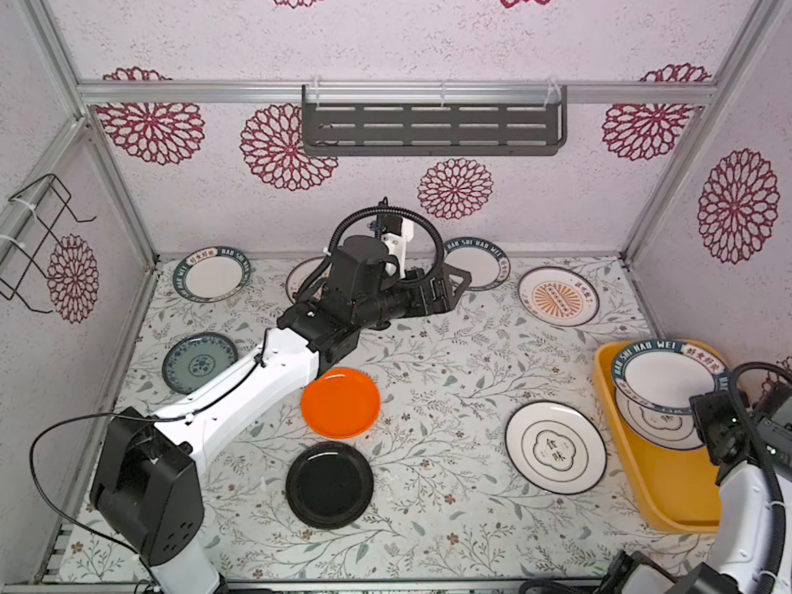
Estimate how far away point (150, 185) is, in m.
1.122
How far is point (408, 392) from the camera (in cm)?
100.5
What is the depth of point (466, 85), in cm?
95.6
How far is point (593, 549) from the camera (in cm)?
82.1
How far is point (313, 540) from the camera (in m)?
0.831
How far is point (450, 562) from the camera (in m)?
0.808
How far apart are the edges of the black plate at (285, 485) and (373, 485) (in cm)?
14.9
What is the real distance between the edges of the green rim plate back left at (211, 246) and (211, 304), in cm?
16.4
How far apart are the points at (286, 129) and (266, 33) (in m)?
0.187
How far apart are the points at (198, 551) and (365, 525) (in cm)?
33.6
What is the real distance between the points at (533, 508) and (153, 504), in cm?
65.2
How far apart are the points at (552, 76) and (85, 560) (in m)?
1.156
